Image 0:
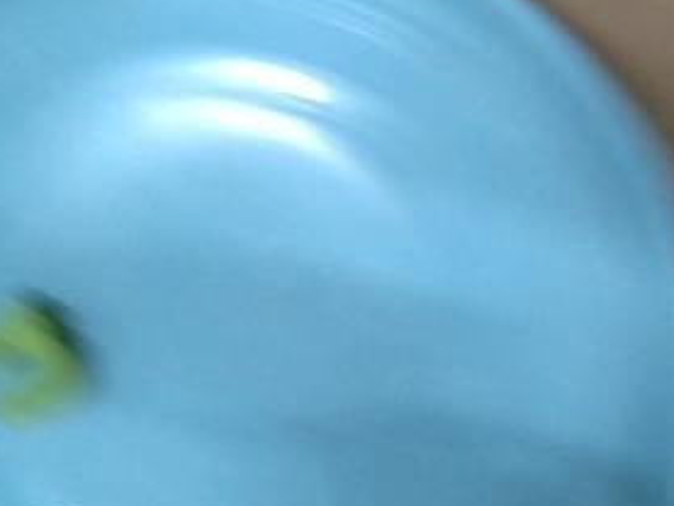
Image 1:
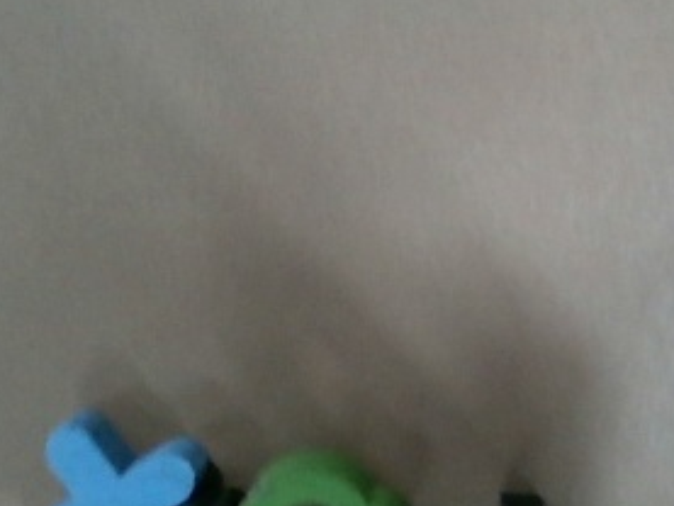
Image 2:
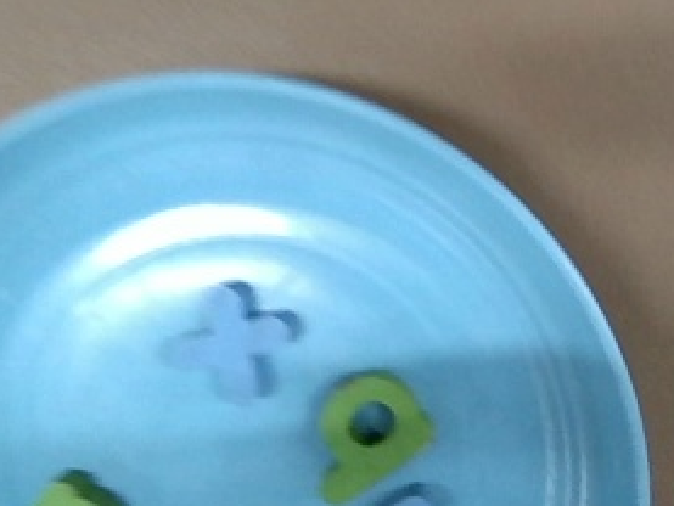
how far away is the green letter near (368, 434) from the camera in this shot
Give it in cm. approximately 23.7 cm
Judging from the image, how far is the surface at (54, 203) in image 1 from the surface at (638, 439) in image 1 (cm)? approximately 10.0 cm
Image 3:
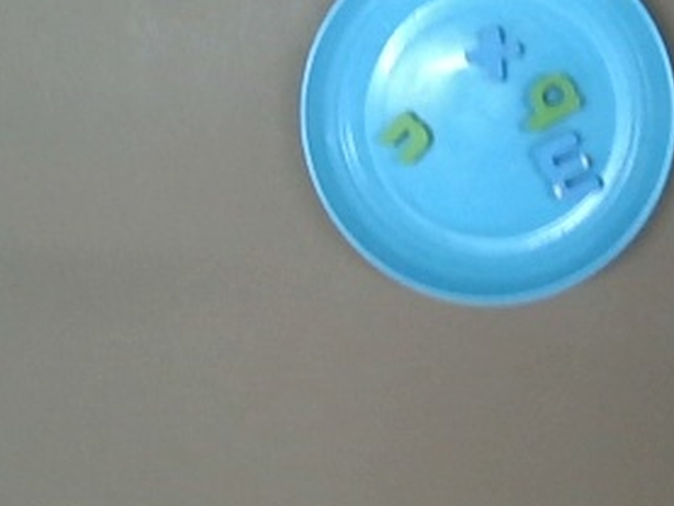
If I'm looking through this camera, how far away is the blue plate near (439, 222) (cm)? approximately 52.8 cm
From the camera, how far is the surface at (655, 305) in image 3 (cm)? approximately 51.2 cm
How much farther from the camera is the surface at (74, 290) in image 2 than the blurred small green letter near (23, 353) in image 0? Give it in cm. 3.3 cm
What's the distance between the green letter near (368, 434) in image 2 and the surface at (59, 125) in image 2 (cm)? approximately 10.4 cm
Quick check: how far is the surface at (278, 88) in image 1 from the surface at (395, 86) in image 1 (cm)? approximately 1.8 cm
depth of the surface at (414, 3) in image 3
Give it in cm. approximately 50.4 cm
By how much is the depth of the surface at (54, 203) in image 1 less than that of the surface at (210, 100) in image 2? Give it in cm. 6.6 cm
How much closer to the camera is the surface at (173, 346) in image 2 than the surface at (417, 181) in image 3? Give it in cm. 28.5 cm
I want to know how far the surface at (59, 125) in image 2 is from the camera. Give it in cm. approximately 22.3 cm
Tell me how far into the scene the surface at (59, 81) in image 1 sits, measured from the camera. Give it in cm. approximately 14.8 cm
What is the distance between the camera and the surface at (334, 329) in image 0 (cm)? approximately 20.1 cm
